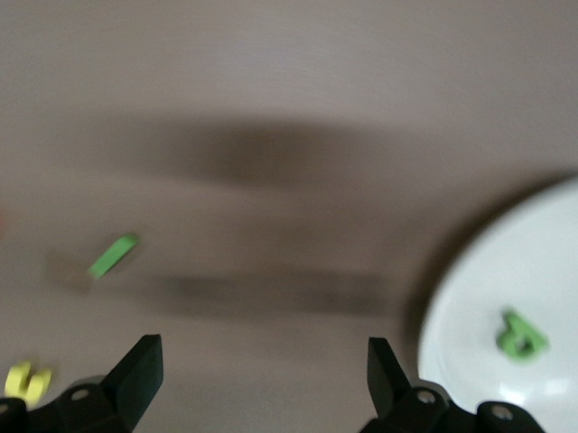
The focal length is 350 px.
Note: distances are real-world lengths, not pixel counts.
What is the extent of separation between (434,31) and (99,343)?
270 mm

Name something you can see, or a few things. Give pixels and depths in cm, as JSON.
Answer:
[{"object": "green bar", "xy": [113, 256], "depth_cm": 20.2}]

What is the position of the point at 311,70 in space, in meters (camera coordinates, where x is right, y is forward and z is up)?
(0.010, 0.177, 0.075)

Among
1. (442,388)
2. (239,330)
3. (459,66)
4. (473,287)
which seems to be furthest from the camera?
(239,330)

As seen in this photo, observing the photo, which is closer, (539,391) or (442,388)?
(442,388)

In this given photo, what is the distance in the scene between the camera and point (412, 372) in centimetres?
23.0

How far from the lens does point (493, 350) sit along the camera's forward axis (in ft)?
0.71

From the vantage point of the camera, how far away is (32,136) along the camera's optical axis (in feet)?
0.62

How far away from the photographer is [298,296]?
0.706 ft

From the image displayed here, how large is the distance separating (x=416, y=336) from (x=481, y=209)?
0.292 feet

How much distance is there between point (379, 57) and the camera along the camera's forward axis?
0.17 metres

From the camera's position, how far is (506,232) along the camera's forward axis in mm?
179

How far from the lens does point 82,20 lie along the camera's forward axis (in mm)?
171

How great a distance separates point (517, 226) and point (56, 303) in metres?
0.28

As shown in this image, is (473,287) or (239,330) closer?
(473,287)

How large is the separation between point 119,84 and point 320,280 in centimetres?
15.5

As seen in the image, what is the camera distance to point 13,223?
0.671ft

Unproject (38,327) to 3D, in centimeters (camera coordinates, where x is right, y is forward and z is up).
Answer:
(-16.6, 22.7, -7.2)
